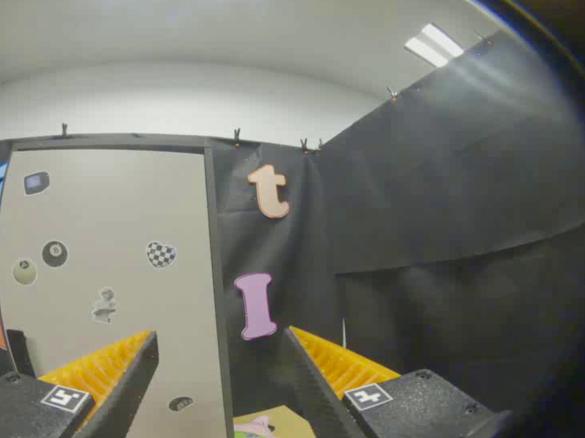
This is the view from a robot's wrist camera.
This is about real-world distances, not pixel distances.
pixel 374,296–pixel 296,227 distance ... 50.2 centimetres
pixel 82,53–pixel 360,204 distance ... 247.3 centimetres
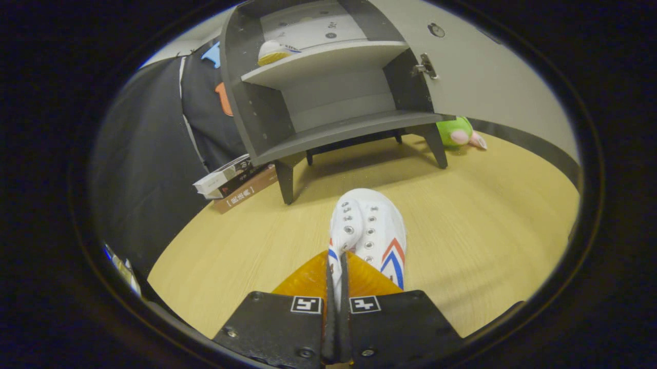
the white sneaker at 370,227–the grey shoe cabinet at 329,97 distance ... 47.3 centimetres
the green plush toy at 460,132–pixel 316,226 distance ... 43.4 centimetres
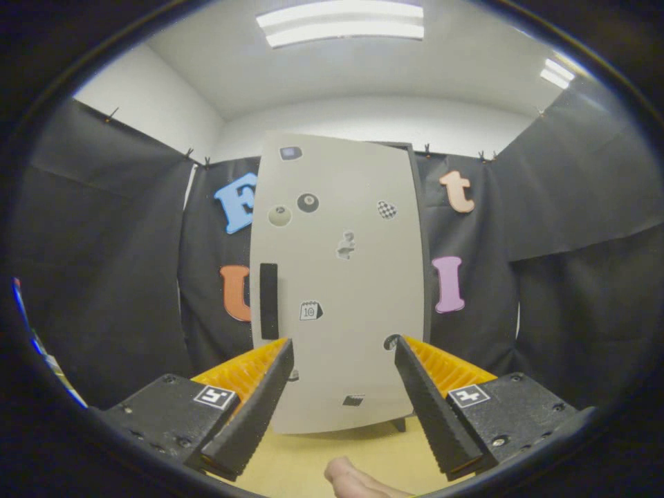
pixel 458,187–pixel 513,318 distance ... 88.1 centimetres
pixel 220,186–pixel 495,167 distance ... 159.2 centimetres
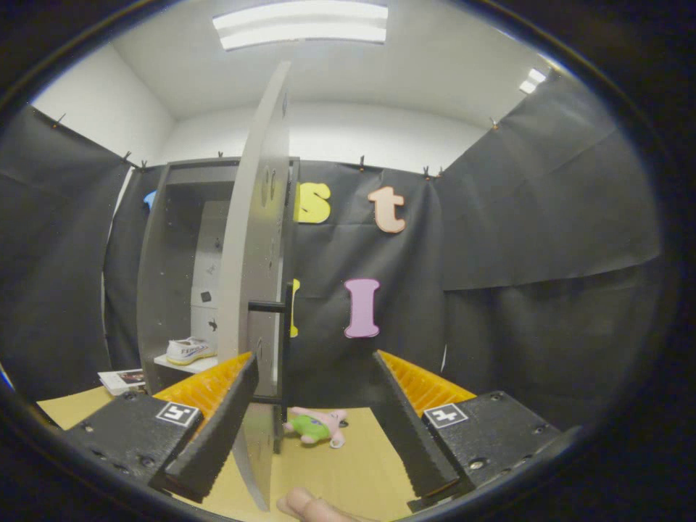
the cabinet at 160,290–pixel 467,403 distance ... 71.4 centimetres
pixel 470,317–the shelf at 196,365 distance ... 105.5 centimetres
